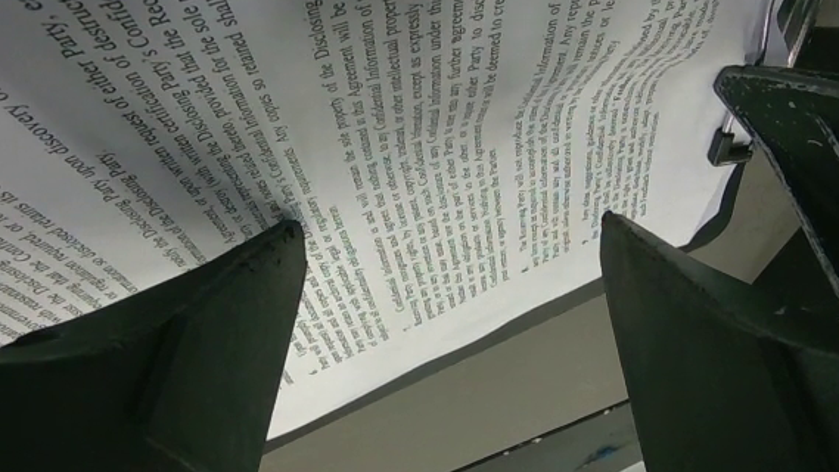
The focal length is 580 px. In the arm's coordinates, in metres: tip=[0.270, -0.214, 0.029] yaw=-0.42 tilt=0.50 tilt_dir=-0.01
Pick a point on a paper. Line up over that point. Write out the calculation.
Paper: pixel (434, 33)
Spot straight below the gripper: (421, 192)
Offset right in the picture ≈ 0.003 m
Offset up in the picture ≈ 0.050 m
Picture right, in the arm's axes = (cos(yaw), sin(yaw)) = (cos(-0.42), sin(-0.42)) = (0.913, -0.408)
Picture up, in the arm's axes = (-sin(yaw), cos(yaw)) = (0.408, 0.913)
Move = offset right × picture right + offset up × picture up = 0.003 × (0.913, -0.408) + 0.050 × (0.408, 0.913) = (0.023, 0.044) m
New position = tip + move = (0.270, -0.214) + (0.023, 0.044) = (0.293, -0.170) m
Distance to move = √(0.023² + 0.044²) = 0.050 m
Lined up to begin with (within 0.02 m)? 0.050 ≥ 0.02, so no
